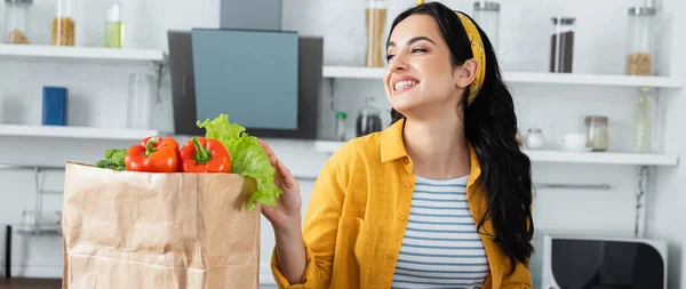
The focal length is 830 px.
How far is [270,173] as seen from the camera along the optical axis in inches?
47.7

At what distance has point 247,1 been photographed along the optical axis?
2.99 metres

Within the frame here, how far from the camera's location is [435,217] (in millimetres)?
1668

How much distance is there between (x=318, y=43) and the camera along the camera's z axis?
2.91 meters

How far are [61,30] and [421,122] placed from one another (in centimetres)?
173

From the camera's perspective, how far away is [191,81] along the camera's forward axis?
300 cm

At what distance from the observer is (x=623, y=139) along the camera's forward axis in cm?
321

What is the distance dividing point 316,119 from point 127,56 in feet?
2.33

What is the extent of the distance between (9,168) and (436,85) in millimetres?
2085

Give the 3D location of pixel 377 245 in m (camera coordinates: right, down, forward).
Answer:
(0.07, 0.20, 1.65)

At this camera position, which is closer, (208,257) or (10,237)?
(208,257)

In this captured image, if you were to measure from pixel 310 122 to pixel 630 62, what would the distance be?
1189mm

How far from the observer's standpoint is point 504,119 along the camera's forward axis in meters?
1.79

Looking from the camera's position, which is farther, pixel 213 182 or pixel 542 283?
pixel 542 283

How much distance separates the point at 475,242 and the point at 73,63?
6.63 ft

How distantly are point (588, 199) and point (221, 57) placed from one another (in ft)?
4.95

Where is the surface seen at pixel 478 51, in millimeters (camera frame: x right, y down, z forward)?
(280, -191, 1719)

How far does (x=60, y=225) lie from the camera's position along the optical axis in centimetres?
313

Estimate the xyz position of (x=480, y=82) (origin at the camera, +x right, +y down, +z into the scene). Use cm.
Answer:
(29, -13, 177)

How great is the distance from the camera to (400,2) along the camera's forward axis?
124 inches
